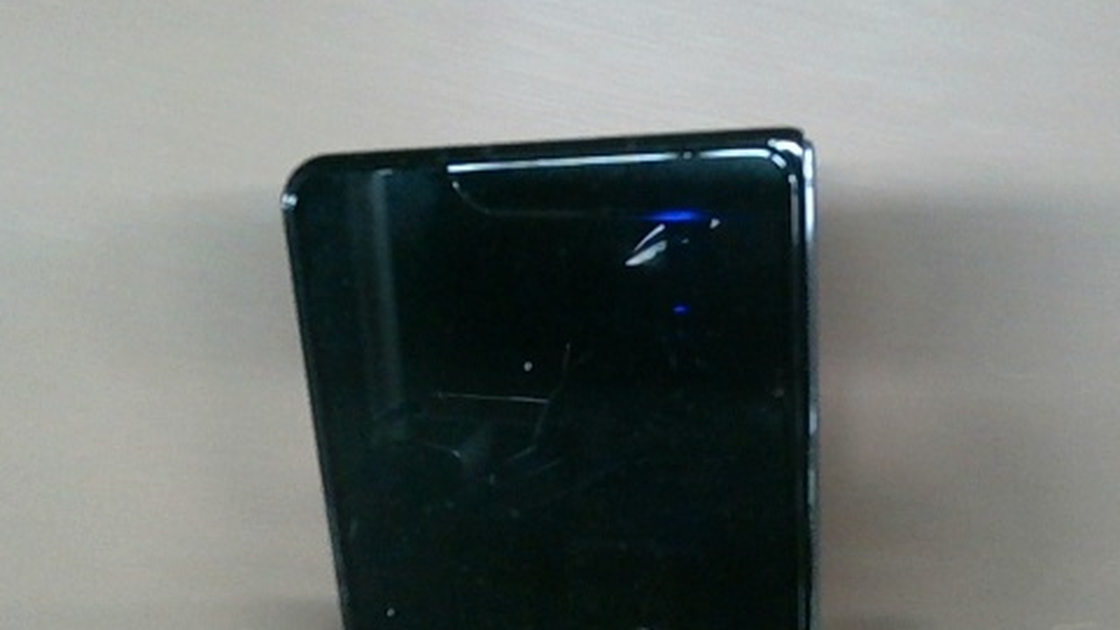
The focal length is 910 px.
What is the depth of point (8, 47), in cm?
16.3
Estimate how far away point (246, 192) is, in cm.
16.6
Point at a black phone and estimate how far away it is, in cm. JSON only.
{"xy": [556, 341], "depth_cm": 12.4}
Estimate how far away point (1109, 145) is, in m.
0.156
